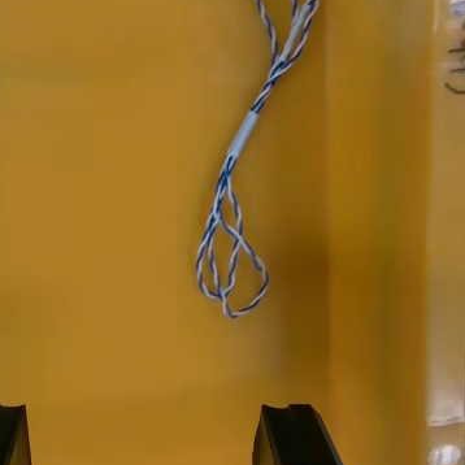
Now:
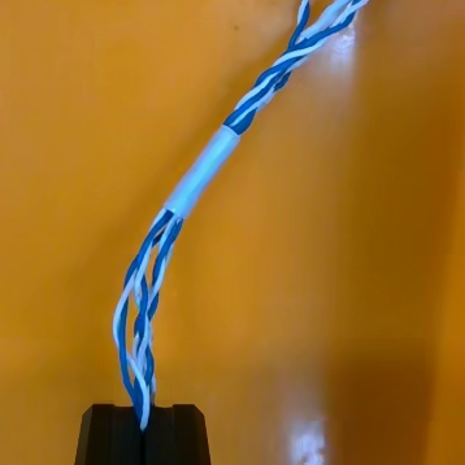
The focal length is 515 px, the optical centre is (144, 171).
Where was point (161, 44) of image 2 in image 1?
[170, 92]
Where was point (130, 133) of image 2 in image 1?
[158, 138]
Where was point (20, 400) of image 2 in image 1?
[111, 282]
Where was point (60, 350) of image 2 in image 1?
[130, 253]
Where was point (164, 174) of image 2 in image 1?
[177, 157]
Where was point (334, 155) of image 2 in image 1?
[263, 140]
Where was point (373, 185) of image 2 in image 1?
[284, 153]
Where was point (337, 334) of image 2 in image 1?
[274, 233]
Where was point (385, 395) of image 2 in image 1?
[303, 264]
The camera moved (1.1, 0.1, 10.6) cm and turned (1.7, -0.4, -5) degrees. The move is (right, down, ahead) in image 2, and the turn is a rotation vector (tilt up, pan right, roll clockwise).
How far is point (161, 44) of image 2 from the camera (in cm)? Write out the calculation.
Same point in image 1: (170, 92)
Lens distortion: small
Corrected for the turn = (170, 92) rotated by (-1.7, 0.4, 5) degrees = (180, 110)
Disparity in y = 110 - 44 = 66 px
Pixels from centre = 110 - 171 = -61 px
Depth = (focal length × move down - pixels from centre × move ahead) / disparity = (515 × 0.1 - (-61) × 10.6) / 66 = (51.5 - (-646.6)) / 66 = 698.1 / 66 = 10.6 cm
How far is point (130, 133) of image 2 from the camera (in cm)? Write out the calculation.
Same point in image 1: (158, 138)
Lens distortion: small
Corrected for the turn = (158, 138) rotated by (-1.7, 0.4, 5) degrees = (164, 155)
Disparity in x = 164 - 130 = 34 px
Pixels from centre = 164 - 144 = 20 px
Depth = (focal length × move right - pixels from centre × move ahead) / disparity = (515 × 1.1 - 20 × 10.6) / 34 = (566.5 - 212) / 34 = 354.5 / 34 = 10.4 cm
